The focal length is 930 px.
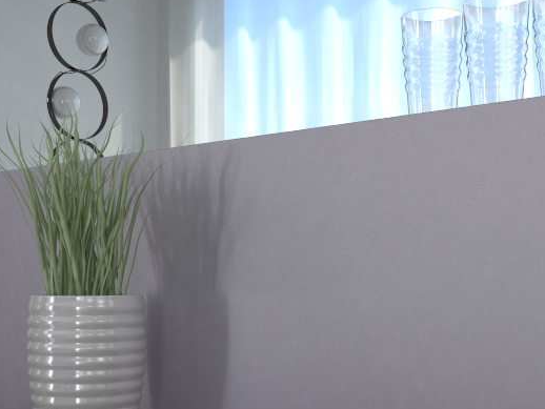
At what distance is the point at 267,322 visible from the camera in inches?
45.3

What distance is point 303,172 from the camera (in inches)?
44.4

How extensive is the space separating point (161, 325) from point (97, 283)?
170 millimetres

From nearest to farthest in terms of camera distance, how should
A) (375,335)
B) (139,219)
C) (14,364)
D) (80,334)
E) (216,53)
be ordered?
(375,335) < (80,334) < (139,219) < (14,364) < (216,53)

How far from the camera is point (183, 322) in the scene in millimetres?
1252

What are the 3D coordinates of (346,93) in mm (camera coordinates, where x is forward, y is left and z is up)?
(4780, -378, 565)

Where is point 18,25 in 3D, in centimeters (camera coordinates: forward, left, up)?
(519, 139, 98)

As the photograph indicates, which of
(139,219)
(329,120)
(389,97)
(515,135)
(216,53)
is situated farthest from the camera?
(216,53)

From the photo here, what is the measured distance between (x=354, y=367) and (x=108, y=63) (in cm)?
482

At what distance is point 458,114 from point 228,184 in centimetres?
34

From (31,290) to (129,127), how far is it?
4.32m

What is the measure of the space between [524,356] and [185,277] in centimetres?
50

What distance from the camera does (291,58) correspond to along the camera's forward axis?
5.06m

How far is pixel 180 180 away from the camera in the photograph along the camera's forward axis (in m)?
1.27

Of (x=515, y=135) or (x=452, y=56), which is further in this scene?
(x=452, y=56)

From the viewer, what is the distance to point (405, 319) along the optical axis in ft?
3.34

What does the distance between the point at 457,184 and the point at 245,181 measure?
306 millimetres

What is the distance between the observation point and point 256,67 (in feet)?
17.1

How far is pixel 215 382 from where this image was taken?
1206 millimetres

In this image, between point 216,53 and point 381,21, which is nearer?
point 381,21

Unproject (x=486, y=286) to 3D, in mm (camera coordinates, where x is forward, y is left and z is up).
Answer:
(954, -220, -84)

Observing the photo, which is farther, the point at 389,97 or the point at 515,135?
the point at 389,97

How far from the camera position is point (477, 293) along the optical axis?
0.96 metres
